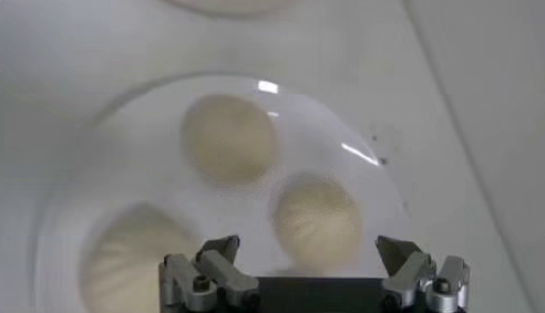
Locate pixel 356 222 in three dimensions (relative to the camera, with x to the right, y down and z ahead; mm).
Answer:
(77, 61, 330)

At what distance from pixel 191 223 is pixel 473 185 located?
11.85 inches

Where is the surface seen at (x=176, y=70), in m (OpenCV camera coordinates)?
(-0.083, -0.075, 0.322)

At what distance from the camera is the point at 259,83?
0.330 m

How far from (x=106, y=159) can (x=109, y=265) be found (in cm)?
7.8

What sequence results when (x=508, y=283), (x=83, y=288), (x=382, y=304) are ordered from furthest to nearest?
(x=508, y=283), (x=83, y=288), (x=382, y=304)

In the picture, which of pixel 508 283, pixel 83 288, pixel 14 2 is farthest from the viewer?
pixel 508 283

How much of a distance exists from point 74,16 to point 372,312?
0.322 m

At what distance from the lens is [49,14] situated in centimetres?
30.6

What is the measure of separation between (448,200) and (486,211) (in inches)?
2.07

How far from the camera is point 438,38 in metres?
0.426

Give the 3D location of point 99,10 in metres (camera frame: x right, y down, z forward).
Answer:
(-0.149, -0.126, 0.319)

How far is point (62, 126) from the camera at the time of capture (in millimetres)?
287

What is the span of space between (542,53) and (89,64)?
46.3cm

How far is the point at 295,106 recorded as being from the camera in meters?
0.339

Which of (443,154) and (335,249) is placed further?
(443,154)

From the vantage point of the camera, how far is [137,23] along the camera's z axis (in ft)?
1.066

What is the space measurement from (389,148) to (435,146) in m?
0.062

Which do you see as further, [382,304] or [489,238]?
[489,238]

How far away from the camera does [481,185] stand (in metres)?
0.391

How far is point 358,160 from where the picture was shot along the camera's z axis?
345 mm

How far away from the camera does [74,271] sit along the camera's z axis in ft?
0.845
